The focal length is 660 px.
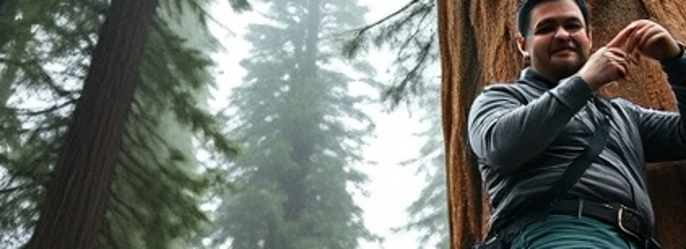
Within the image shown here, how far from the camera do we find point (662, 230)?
66.3 inches

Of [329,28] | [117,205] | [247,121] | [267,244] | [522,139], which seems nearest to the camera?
[522,139]

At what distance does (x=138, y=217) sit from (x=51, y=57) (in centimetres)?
237

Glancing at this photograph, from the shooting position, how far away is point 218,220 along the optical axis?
68.8 feet

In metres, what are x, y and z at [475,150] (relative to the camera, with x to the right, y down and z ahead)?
(0.36, 0.07, 1.78)

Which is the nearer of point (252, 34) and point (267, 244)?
point (267, 244)

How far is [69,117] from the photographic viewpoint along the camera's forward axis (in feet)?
26.5

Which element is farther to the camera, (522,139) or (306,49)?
(306,49)

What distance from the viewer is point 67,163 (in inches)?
264

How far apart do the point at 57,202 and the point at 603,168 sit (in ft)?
19.5

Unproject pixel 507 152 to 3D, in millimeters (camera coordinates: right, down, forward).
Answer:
(399, 67, 1566)

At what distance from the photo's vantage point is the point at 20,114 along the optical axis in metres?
7.70

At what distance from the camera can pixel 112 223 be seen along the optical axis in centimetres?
904

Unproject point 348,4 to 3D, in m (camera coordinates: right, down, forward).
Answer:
(0.31, -5.79, 31.64)

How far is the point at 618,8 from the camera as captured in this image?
82.3 inches

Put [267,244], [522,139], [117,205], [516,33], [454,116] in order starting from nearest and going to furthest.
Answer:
1. [522,139]
2. [516,33]
3. [454,116]
4. [117,205]
5. [267,244]

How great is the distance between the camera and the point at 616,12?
82.1 inches

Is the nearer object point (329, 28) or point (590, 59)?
point (590, 59)

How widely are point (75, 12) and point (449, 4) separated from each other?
6950 millimetres

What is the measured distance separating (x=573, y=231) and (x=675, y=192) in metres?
0.52

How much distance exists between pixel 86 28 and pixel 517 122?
8233 millimetres

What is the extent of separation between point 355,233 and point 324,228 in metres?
2.17

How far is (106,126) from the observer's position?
7.05m
